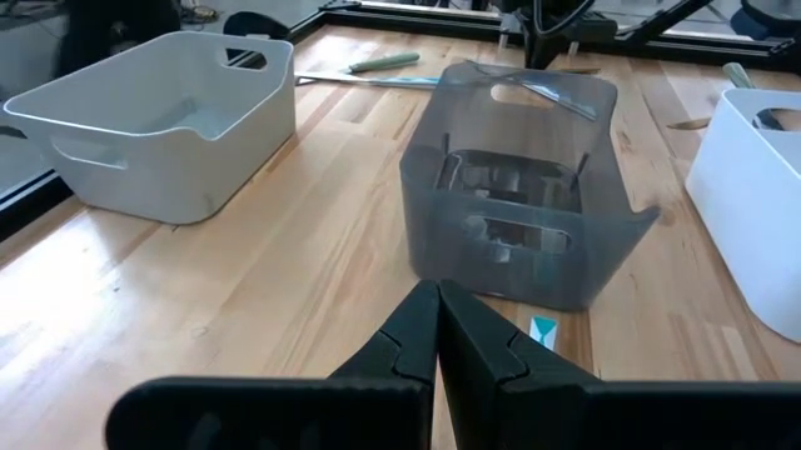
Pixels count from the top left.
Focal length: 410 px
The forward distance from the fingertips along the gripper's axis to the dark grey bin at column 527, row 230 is 10.7 centimeters.
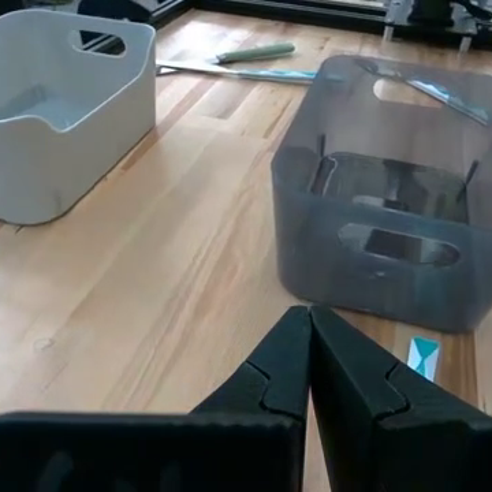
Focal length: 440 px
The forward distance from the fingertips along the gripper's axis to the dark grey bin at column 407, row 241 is 10.3 centimeters.
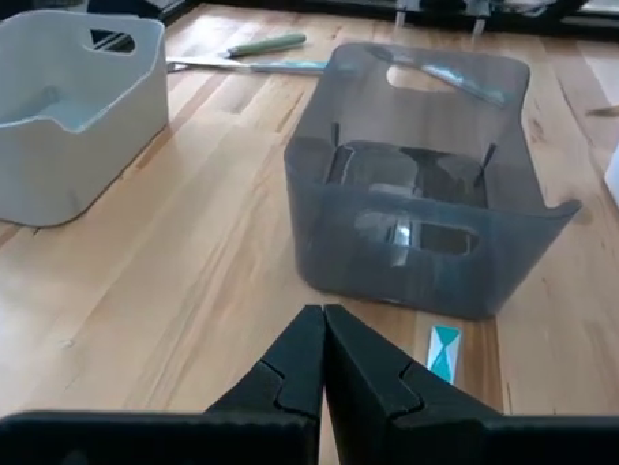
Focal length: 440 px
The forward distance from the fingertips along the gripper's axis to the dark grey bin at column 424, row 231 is 10.5 centimeters.
